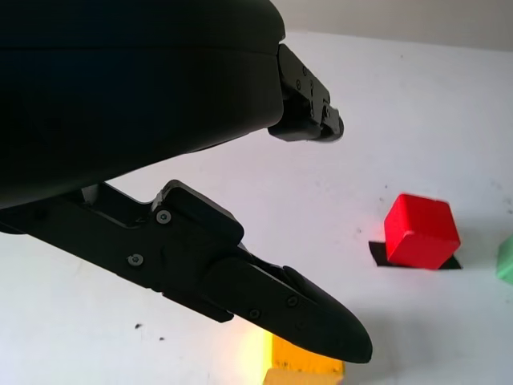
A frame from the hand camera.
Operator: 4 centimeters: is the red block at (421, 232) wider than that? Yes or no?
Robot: yes
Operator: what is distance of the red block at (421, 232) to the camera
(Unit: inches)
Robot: It's about 10.1 inches away.
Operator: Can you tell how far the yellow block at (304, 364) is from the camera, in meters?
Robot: Somewhere near 0.181 meters.
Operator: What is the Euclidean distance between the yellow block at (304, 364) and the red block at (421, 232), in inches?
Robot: That's roughly 5.8 inches.
